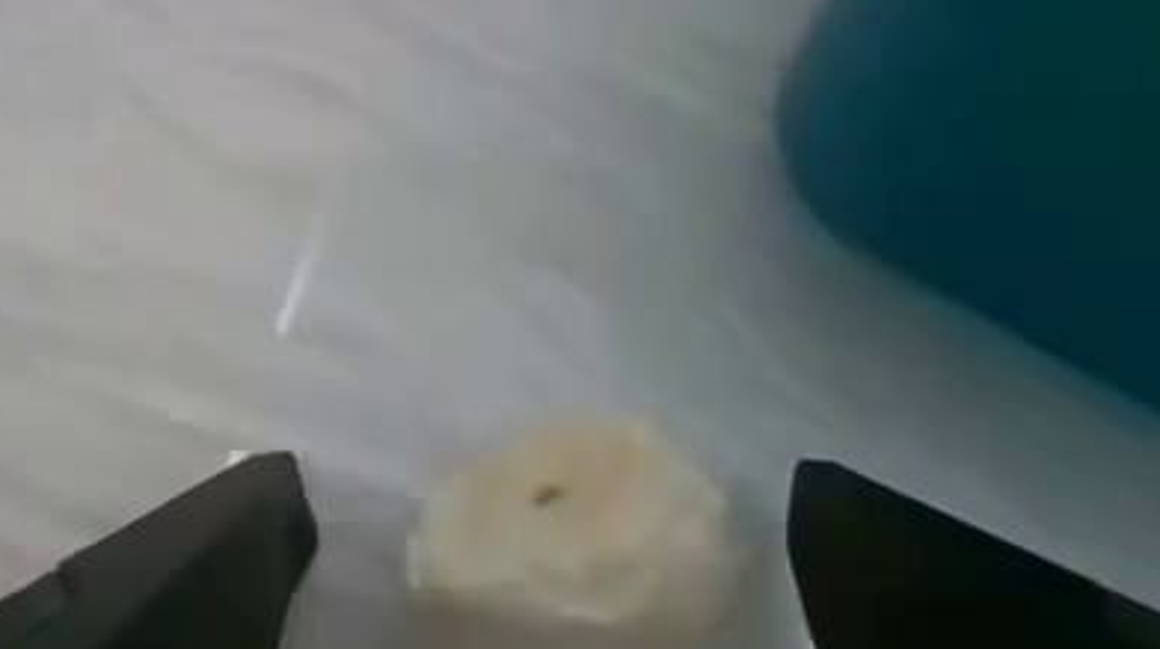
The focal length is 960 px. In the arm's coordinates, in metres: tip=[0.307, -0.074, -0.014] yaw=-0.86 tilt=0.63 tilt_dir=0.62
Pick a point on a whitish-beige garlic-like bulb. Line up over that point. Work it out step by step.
Whitish-beige garlic-like bulb: pixel (565, 540)
Spot straight below the gripper: (551, 486)
Offset right in the picture: about -0.001 m
Offset up in the picture: about -0.007 m
Picture right, in the arm's axes = (cos(yaw), sin(yaw)) = (cos(-0.86), sin(-0.86)) = (0.652, -0.758)
Picture up, in the arm's axes = (-sin(yaw), cos(yaw)) = (0.758, 0.652)
Move = offset right * picture right + offset up * picture up = -0.001 * (0.652, -0.758) + (-0.007) * (0.758, 0.652) = (-0.006, -0.004) m
New position = tip + move = (0.307, -0.074) + (-0.006, -0.004) = (0.301, -0.078) m
Distance to move = sqrt((-0.006)^2 + (-0.004)^2) = 0.007 m
Lined up before the move (within 0.02 m)? 0.007 < 0.02, so yes
